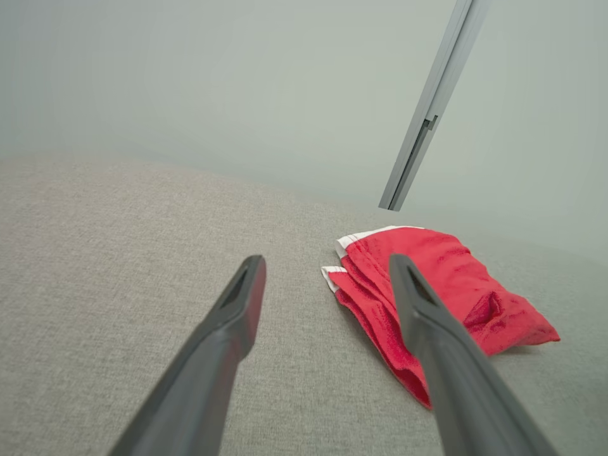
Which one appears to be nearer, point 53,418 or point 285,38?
point 53,418

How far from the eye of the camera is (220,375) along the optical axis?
0.236 ft

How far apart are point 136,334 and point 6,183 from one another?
0.865 feet

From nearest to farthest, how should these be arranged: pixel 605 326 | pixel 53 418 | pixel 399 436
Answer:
pixel 53 418, pixel 399 436, pixel 605 326

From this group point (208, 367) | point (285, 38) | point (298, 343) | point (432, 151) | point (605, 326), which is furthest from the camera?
point (432, 151)

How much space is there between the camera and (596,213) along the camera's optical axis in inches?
30.97

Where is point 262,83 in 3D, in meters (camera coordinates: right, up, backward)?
(-0.087, 0.301, -0.661)

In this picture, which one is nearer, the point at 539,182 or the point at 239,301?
the point at 239,301

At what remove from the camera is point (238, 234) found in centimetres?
32.9

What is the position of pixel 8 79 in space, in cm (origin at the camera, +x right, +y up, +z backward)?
(-60.9, 30.6, -66.1)

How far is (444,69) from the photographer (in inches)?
25.18

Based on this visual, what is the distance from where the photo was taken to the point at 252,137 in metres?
0.71

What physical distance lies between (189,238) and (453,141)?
2.142ft

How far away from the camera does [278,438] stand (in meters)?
0.18

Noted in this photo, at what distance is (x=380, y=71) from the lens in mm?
641

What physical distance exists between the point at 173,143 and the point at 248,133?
16.9 centimetres

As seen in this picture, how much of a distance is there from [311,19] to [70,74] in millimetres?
499

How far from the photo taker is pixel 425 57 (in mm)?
625

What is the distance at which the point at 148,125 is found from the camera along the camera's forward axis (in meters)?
0.71

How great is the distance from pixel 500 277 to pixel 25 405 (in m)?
0.43

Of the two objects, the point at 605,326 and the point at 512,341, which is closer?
the point at 512,341

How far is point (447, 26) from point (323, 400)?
0.71m

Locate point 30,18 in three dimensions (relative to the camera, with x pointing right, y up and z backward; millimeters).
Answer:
(-525, 401, -605)
